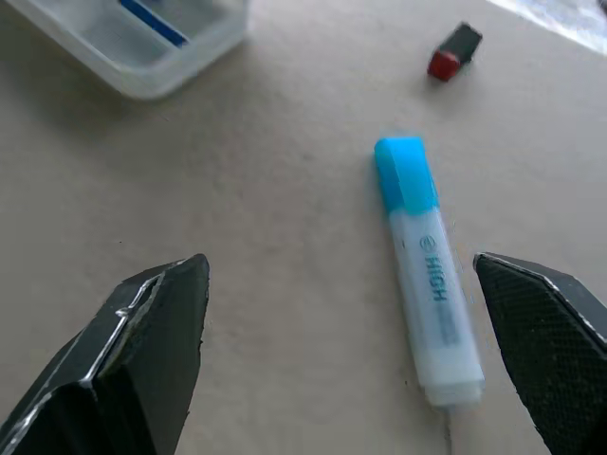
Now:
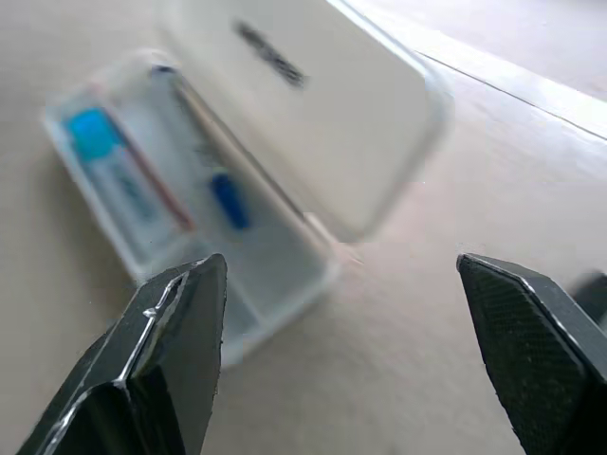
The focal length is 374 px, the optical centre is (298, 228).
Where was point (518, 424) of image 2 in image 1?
on the gripper
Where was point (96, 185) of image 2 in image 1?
out of view
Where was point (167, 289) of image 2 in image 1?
on the gripper
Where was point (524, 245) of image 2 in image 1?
[399, 41]
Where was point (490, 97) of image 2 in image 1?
out of view
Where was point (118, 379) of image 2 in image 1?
on the gripper
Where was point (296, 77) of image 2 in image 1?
out of view
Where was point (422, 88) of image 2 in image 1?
out of view
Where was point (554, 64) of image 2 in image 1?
out of view
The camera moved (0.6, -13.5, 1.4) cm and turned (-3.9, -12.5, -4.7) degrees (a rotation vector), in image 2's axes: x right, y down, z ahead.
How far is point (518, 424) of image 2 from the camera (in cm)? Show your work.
Same point in image 1: it moves with the camera, so can't triangulate
Depth ≈ 7.3 cm
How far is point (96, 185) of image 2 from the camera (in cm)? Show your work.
Same point in image 1: out of view, so can't triangulate
Depth ≈ 21.0 cm
